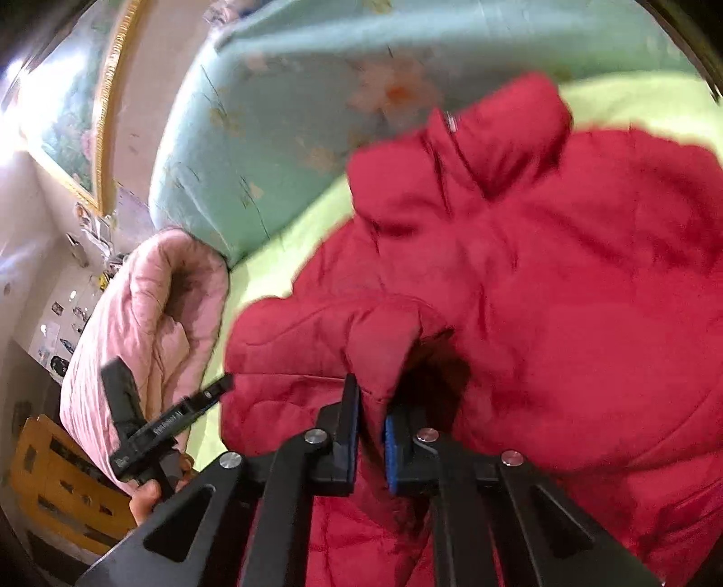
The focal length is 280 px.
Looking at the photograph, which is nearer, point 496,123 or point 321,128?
point 496,123

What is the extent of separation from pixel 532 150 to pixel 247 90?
338mm

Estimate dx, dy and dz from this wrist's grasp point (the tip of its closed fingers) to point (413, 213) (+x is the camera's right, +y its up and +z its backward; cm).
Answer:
(4.3, 12.7, -12.2)

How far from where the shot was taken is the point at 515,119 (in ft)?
0.53

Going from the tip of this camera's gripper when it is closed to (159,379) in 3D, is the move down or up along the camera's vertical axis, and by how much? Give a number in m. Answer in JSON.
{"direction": "down", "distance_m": 0.127}

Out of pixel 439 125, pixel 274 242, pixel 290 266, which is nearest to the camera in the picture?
pixel 439 125

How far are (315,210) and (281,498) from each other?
423 millimetres

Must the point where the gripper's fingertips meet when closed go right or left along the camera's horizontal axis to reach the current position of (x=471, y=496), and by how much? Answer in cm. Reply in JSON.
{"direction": "right", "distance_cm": 2.4}

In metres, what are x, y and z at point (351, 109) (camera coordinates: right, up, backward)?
(-0.019, 0.241, -0.274)

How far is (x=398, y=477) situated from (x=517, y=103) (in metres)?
0.26

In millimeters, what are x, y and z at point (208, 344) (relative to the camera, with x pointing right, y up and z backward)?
(-398, -90, -613)

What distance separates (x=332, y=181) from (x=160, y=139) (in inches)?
28.76

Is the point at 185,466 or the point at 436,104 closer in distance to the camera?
the point at 185,466

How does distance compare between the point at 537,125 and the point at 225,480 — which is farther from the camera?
the point at 537,125

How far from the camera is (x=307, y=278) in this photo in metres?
0.33

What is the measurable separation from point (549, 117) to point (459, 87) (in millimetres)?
121

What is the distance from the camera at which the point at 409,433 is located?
0.08 m

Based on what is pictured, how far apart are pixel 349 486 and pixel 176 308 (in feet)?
2.34

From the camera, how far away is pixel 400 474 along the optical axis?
66mm

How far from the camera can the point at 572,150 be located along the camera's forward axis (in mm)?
146

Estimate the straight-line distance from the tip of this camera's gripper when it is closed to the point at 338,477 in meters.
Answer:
0.07

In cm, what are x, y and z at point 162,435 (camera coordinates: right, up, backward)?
(-17.8, -11.0, -17.6)

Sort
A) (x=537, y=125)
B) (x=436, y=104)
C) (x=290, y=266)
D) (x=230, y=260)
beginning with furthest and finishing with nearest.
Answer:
(x=230, y=260)
(x=290, y=266)
(x=436, y=104)
(x=537, y=125)

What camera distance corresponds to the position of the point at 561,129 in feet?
0.48

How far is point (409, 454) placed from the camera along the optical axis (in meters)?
0.07

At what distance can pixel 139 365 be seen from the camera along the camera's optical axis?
44.3 cm

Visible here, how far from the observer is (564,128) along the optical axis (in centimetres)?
14.7
